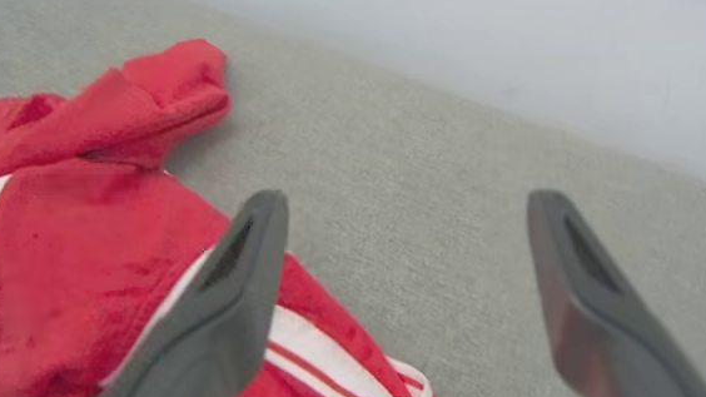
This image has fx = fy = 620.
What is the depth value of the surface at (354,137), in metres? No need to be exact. roughly 0.40 metres
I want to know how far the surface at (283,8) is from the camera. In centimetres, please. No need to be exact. roughly 70 centimetres
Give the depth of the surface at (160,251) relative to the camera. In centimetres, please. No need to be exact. roughly 26 centimetres
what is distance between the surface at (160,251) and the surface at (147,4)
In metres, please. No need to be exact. roughly 0.33 metres
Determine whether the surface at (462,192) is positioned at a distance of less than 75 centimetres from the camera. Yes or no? yes
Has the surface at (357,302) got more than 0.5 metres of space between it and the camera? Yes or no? no
